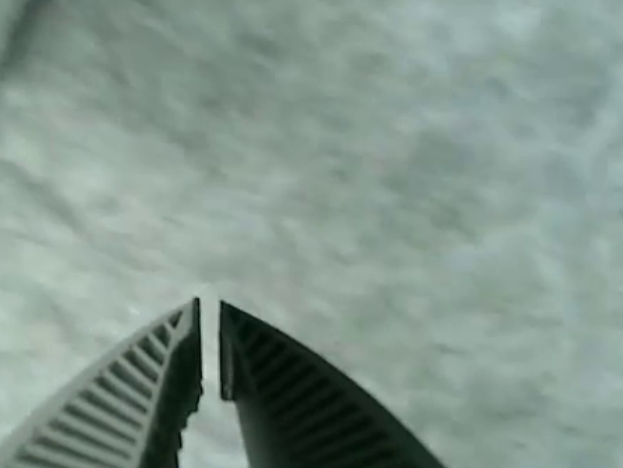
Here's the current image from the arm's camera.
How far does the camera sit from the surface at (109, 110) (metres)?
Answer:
That's 0.146 metres.
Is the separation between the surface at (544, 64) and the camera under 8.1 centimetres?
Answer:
No.
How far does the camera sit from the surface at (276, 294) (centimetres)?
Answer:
It's 16.5 centimetres away.
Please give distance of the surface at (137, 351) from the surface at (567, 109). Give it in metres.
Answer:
They're about 0.114 metres apart.
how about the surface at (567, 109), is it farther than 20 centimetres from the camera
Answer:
No.
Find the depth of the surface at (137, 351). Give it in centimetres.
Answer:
The surface at (137, 351) sits about 10.4 centimetres away.
